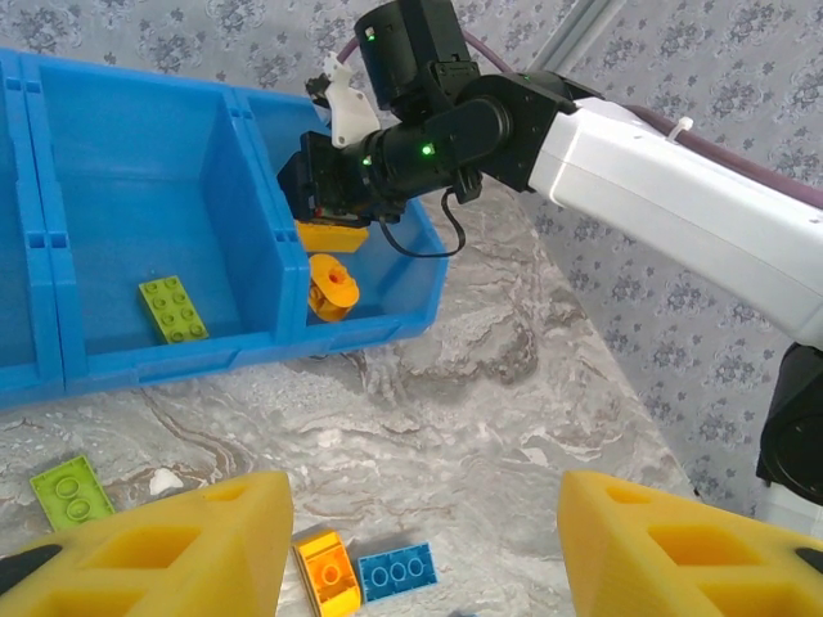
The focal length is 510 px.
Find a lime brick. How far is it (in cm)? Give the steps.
Location: (174, 310)
Edges: (153, 320), (190, 302)
Span in pixels = √((190 − 153)² + (320 − 302)²) = 41 px
Physical span ≈ 3.2 cm
Depth = focal length × physical span ÷ span in pixels = 510 × 3.2 ÷ 41 = 39.8 cm
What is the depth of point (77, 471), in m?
0.331
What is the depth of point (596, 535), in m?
0.074
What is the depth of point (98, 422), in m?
0.360
